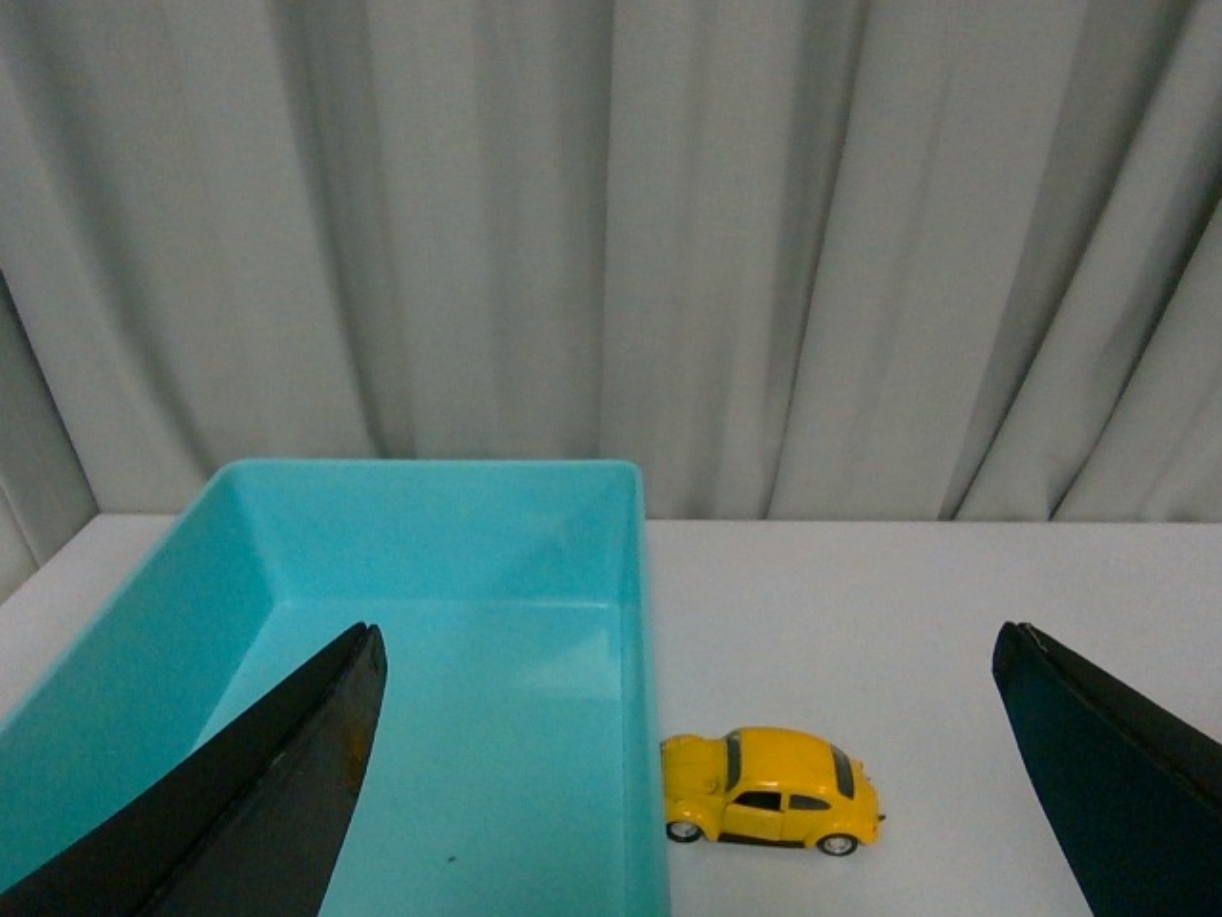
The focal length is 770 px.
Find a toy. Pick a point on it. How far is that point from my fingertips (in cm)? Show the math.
Where the fingertips would meet: at (677, 630), depth ≈ 10.2 cm
Toy: at (774, 788), depth ≈ 33.5 cm
Forward = object depth − fingertip depth = 33.5 − 10.2 = 23.3 cm
Right of the fingertips ≈ 6.4 cm
Down from the fingertips ≈ 11.9 cm
Distance = √(forward² + right² + down²) = √(23.3² + 6.4² + 11.9²) = 26.9 cm
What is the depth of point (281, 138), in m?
0.410
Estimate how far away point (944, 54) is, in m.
0.384
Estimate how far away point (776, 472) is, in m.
0.560
